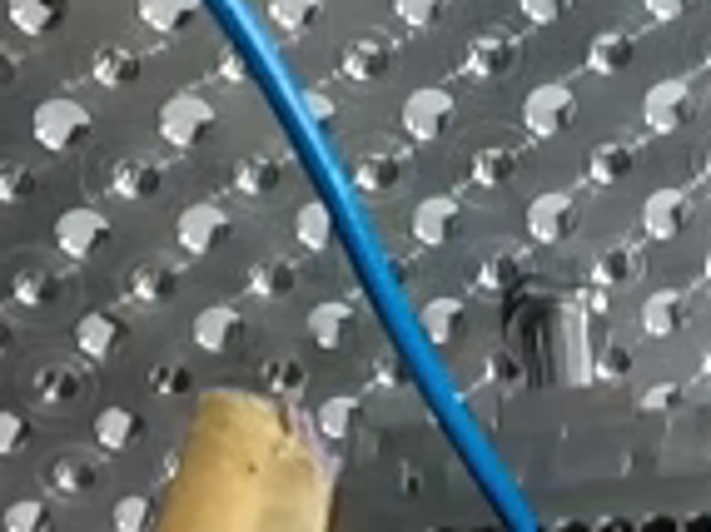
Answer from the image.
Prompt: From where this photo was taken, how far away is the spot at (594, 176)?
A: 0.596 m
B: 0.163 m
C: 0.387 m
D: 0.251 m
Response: D

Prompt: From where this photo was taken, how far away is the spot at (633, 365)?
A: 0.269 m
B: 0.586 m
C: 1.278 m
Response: A

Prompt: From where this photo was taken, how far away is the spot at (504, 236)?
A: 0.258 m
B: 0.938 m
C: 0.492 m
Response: A

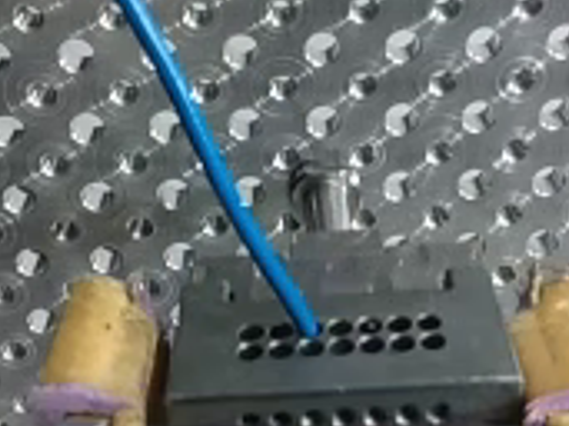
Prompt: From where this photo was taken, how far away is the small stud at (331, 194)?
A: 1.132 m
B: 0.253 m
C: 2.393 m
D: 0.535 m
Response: B

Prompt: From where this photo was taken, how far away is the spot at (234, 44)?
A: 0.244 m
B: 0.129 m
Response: A

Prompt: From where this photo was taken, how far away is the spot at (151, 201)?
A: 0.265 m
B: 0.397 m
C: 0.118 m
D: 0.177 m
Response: A

